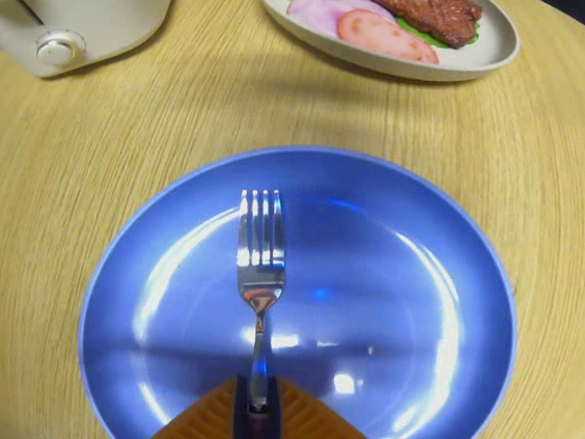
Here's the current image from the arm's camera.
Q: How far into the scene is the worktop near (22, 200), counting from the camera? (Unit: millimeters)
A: 185
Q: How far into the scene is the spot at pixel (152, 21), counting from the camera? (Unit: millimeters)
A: 195
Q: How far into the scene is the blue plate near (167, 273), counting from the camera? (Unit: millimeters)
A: 159
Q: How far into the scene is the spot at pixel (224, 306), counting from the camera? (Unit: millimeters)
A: 156
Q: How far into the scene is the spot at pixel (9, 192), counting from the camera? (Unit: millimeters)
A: 188
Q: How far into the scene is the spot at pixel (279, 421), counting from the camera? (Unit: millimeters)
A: 96
